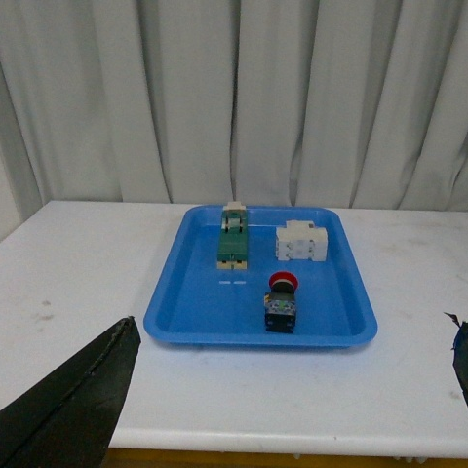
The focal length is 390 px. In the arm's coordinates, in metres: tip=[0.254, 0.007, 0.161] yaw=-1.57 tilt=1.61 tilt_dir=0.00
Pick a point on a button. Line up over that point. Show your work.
Button: pixel (279, 301)
Going straight down, the gripper lands: below the image
Offset right in the image ~ 0.026 m
Offset up in the image ~ 0.292 m
Image right, in the arm's axes = (cos(yaw), sin(yaw)) = (cos(-1.57), sin(-1.57)) = (0.001, -1.000)
Image up, in the arm's axes = (-sin(yaw), cos(yaw)) = (1.000, 0.001)
Move = offset right * image right + offset up * image up = 0.026 * (0.001, -1.000) + 0.292 * (1.000, 0.001) = (0.292, -0.026) m
New position = tip + move = (0.254, 0.007) + (0.292, -0.026) = (0.546, -0.019) m
Length of the move = sqrt(0.292**2 + (-0.026)**2) = 0.293 m
Lined up before moving (within 0.02 m)? 0.293 >= 0.02, so no
